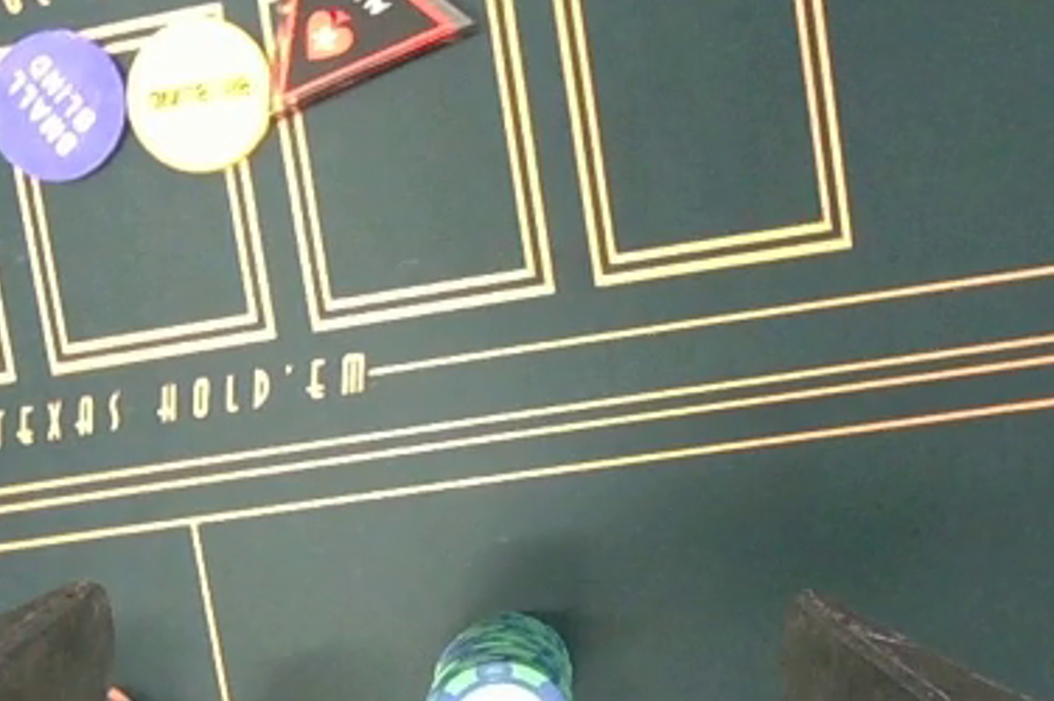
**Question:** To grasp the yellow disc near (197, 93), what opening width is needed?
**Answer:** approximately 4.7 centimetres

**Question:** Next, the distance between the yellow disc near (197, 93) and the red triangular marker near (346, 7).
**Answer:** approximately 5.5 centimetres

**Question:** distance camera the yellow disc near (197, 93)
**Answer:** approximately 35.2 centimetres

**Question:** What's the camera's distance to the red triangular marker near (346, 7)?
**Answer:** approximately 34.0 centimetres

